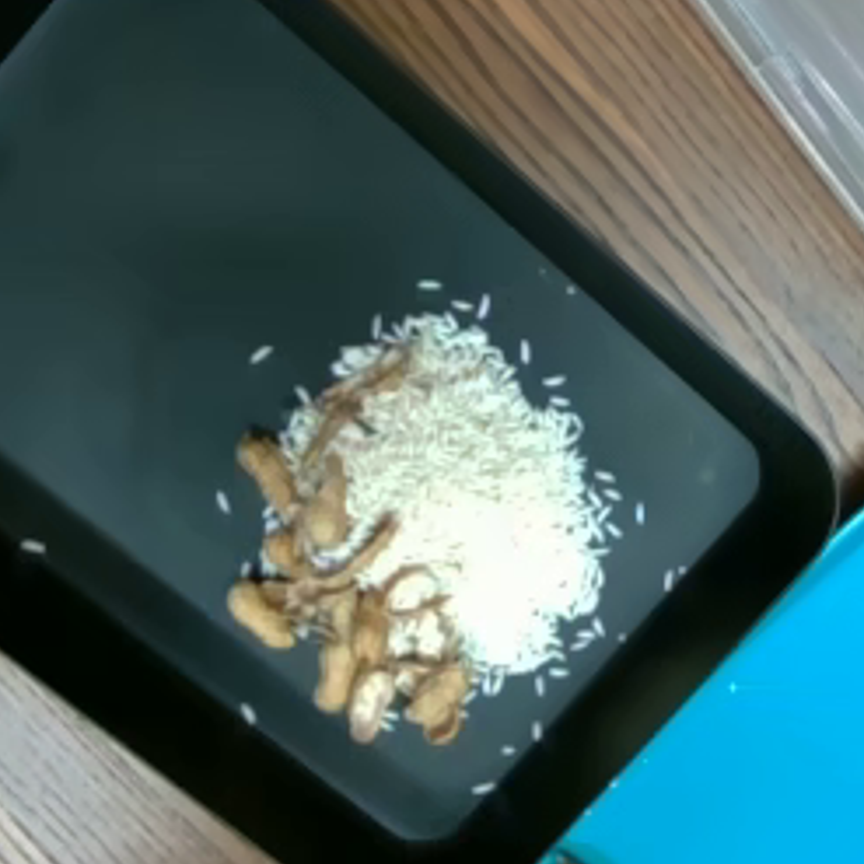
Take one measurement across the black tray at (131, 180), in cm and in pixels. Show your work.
Real size ≈ 19.5 cm
Edges: (40, 676), (478, 139)
Size in the image = √((478 − 40)² + (676 − 139)²) = 693 px
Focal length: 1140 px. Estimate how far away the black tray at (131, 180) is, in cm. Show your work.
Distance = focal length × real size ÷ size in the image = 1140 × 19.5 ÷ 693 = 32.1 cm
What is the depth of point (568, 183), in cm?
33.6
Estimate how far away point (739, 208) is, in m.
0.339
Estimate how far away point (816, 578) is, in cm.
35.5
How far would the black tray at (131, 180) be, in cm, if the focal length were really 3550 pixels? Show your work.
Distance = focal length × real size ÷ size in the image = 3550 × 19.5 ÷ 693 = 99.9 cm
